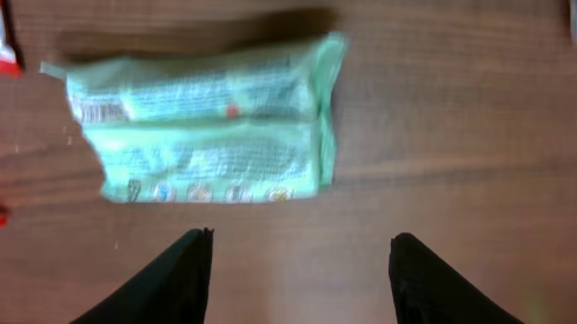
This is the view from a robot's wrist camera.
Question: Is the teal packet positioned to the left or right of the gripper in this frame?
Answer: left

Question: How much does the wrist need to advance for the fingertips to be even with the teal packet, in centimetres? Roughly is fine. Digits only.
Answer: 7

